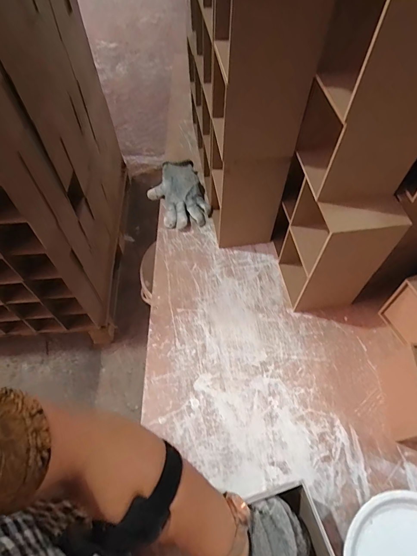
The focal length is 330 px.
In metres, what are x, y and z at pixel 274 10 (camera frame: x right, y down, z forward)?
(0.072, -0.291, 0.361)

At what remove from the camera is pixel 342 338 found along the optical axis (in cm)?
57.2

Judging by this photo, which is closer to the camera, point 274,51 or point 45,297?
point 274,51

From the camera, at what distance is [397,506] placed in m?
0.41

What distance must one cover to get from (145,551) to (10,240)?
0.74 metres

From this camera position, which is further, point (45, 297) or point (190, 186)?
point (45, 297)

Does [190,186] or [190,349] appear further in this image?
[190,186]

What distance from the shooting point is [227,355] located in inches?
21.95

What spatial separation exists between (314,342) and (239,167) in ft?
1.04

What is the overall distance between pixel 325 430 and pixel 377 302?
25.2 cm

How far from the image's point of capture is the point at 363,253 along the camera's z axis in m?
0.47

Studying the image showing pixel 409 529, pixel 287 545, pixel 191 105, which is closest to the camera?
pixel 287 545

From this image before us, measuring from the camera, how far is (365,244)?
45.0cm

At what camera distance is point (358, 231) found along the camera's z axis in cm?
42.3

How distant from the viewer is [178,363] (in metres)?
0.55

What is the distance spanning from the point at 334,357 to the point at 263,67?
1.450 ft

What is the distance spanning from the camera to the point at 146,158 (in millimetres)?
1917

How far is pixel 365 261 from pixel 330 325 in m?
0.14

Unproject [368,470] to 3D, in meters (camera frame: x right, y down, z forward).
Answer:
(0.223, 0.270, 0.464)

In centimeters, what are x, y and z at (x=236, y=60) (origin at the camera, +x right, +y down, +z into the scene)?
(3.2, -24.9, 38.0)

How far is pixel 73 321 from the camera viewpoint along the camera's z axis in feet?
3.90

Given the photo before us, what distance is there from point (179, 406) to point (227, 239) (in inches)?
12.98

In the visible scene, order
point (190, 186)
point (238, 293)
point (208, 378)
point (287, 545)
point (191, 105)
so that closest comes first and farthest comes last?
point (287, 545) < point (208, 378) < point (238, 293) < point (190, 186) < point (191, 105)
